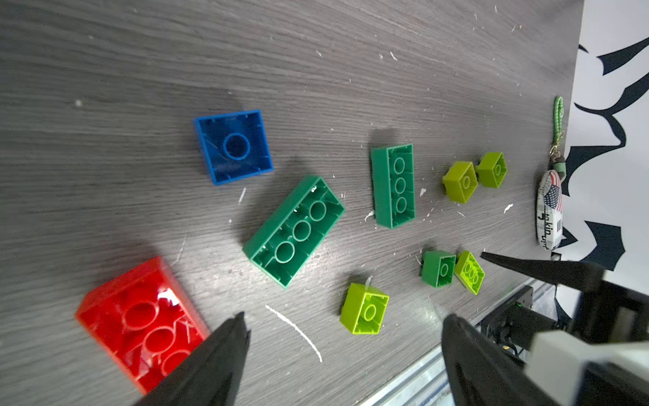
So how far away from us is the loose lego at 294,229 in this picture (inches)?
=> 6.4 inches.
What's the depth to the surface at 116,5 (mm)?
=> 114 millimetres.
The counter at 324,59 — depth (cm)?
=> 17.2 centimetres.
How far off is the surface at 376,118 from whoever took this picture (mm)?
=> 206 millimetres.
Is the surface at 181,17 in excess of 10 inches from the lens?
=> No.
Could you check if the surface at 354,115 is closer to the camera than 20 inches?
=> Yes.
